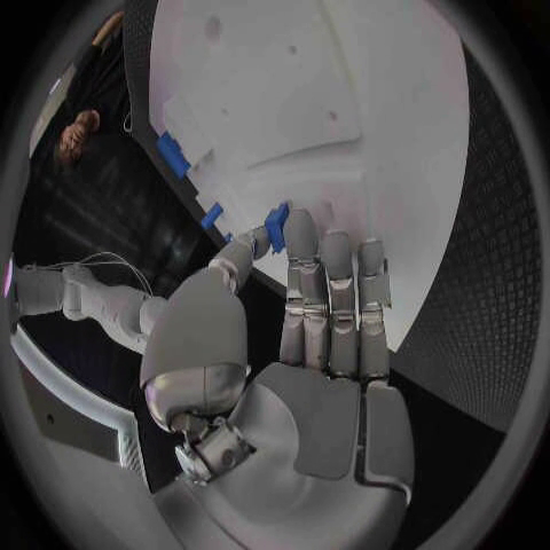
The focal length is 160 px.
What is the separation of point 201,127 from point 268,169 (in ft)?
0.298

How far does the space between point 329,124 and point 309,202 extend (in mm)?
51

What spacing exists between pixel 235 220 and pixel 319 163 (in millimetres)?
175

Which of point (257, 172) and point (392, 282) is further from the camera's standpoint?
point (257, 172)

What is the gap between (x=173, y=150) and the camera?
168mm

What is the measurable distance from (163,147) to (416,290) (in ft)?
1.054

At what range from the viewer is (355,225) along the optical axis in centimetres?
9.4

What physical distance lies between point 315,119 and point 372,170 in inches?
1.45

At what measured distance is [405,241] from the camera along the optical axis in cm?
8.0

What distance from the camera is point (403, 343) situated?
0.540ft

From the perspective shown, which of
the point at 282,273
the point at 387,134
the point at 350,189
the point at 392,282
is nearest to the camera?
the point at 387,134

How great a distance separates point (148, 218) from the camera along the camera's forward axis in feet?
1.634

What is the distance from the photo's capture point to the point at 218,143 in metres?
0.135

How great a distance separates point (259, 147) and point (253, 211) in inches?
3.41

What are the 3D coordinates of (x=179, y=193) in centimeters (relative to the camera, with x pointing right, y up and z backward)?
(-33.4, 22.5, -44.7)

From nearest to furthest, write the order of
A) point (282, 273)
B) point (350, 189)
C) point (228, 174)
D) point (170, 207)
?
point (350, 189) < point (228, 174) < point (282, 273) < point (170, 207)

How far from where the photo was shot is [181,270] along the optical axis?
646 mm

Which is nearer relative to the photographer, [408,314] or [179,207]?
[408,314]

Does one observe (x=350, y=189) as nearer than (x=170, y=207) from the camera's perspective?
Yes

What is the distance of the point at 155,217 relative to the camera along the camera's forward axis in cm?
50.8

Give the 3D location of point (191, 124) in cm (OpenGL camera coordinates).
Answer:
(-9.0, 12.8, -12.2)

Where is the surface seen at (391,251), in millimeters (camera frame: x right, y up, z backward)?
(81, 14, -93)

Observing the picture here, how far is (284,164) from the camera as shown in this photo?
0.106m
